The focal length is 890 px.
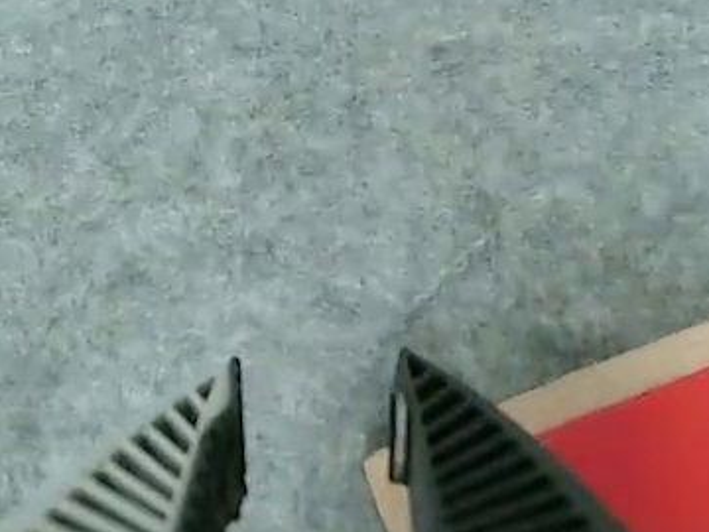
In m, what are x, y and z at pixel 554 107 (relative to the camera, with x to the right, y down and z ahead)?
(0.050, -0.039, 0.220)

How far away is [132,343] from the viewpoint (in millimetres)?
215

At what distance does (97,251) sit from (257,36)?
0.074m

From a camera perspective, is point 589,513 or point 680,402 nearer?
point 589,513

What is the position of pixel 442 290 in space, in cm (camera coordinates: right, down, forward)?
(2.1, 0.6, 20.8)

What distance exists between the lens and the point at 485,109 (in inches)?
8.79

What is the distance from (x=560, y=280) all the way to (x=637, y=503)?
2.02 inches

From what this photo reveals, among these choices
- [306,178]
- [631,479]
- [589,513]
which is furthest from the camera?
[306,178]

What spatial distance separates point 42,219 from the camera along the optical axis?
0.232 metres

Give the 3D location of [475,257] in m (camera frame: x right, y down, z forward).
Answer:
(0.029, -0.002, 0.210)

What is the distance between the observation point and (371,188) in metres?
0.221

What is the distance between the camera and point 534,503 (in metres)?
0.098

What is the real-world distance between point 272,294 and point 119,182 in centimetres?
5.4

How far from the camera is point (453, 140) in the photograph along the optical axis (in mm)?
222

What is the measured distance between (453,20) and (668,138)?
64mm

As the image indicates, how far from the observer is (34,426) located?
0.690 feet

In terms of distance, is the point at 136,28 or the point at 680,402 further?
the point at 136,28

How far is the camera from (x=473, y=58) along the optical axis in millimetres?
230

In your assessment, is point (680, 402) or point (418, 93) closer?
point (680, 402)

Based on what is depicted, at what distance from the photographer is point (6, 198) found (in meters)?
0.236

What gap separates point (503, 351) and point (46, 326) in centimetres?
11.2

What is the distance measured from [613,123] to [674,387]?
66 millimetres

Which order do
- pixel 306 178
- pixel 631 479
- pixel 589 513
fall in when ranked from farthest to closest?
pixel 306 178 > pixel 631 479 > pixel 589 513
